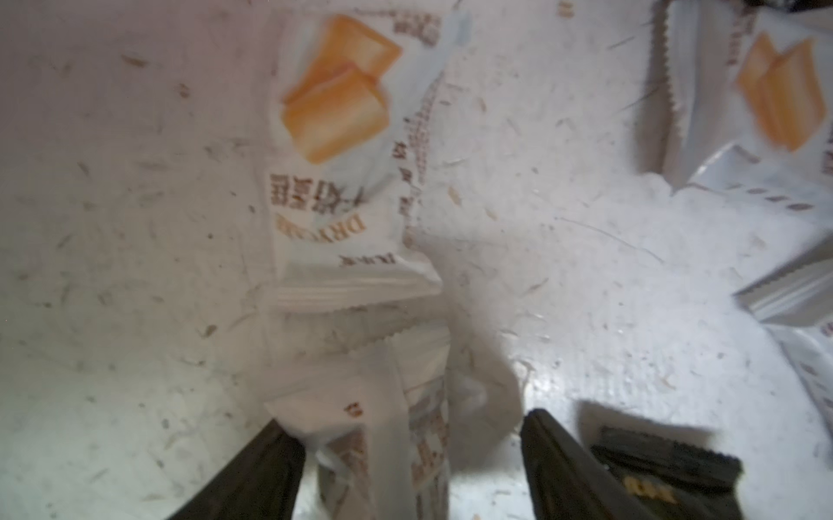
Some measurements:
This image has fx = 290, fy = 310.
- end effector lateral offset to the white cookie packet at (362, 425): left 1.4 cm
- end effector lateral offset to the black packet at (681, 479): right 8.8 cm
